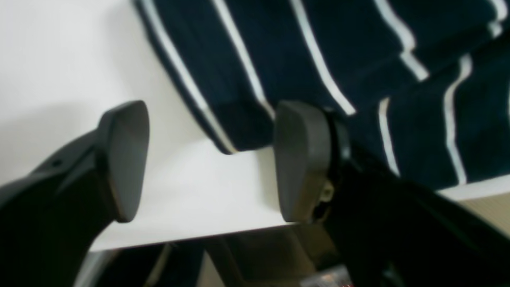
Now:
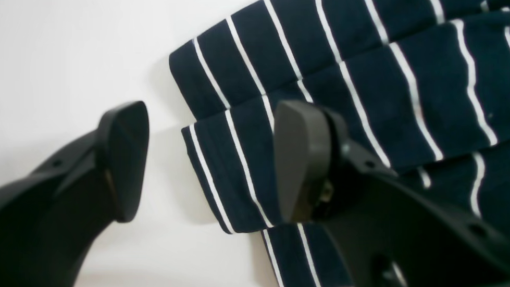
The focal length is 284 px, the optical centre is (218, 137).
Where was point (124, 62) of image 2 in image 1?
out of view
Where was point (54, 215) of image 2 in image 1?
on the gripper
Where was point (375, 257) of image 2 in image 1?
on the gripper
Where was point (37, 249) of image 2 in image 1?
on the gripper
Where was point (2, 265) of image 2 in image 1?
on the gripper
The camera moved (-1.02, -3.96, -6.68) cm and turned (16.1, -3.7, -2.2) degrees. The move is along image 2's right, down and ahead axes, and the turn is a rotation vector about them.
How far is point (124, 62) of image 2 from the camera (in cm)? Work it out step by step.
Same point in image 1: out of view, so can't triangulate
Estimated depth ≈ 23.0 cm
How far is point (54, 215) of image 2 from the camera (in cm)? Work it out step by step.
Same point in image 1: it moves with the camera, so can't triangulate
Estimated depth ≈ 6.9 cm
